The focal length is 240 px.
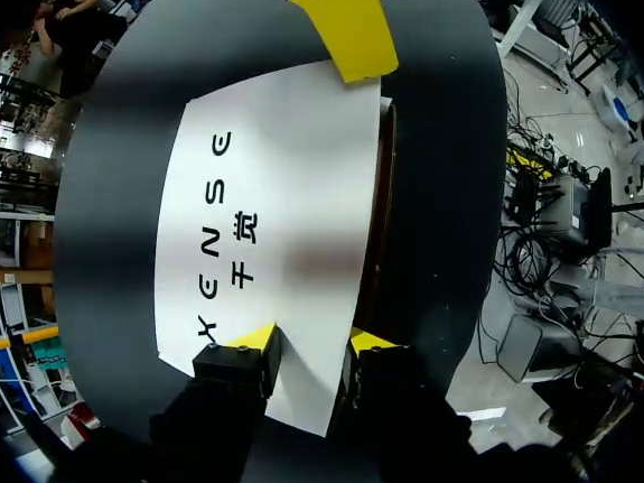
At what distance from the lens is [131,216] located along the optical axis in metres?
0.184

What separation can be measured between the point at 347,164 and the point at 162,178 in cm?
17.9

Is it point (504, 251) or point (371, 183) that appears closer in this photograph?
point (371, 183)

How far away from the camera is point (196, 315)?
12.5cm

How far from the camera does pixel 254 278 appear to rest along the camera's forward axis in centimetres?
11.0

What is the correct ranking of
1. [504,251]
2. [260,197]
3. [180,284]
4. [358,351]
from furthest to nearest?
[504,251] → [180,284] → [260,197] → [358,351]

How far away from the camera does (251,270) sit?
0.110m

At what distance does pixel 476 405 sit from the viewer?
811 mm

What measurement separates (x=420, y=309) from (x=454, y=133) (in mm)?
126

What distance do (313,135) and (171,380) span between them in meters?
0.259

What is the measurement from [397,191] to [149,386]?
33.1 centimetres

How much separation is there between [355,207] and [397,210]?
6.4cm

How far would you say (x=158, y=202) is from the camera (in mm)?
177

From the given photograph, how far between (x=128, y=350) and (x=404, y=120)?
0.367 metres

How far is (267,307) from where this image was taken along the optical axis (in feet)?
0.355

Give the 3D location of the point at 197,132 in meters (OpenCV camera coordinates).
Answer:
(-0.079, -0.070, 0.125)

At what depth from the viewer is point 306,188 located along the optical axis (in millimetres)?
98

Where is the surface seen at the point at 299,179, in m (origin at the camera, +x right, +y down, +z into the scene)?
(-0.010, -0.027, 0.099)

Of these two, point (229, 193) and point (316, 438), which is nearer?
point (229, 193)

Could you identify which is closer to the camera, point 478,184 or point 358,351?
point 358,351

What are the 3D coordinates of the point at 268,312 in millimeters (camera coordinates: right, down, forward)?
(-26, 34, 108)

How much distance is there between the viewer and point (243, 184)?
0.364 feet

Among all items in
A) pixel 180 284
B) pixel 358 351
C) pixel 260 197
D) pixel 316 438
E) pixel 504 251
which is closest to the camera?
pixel 358 351
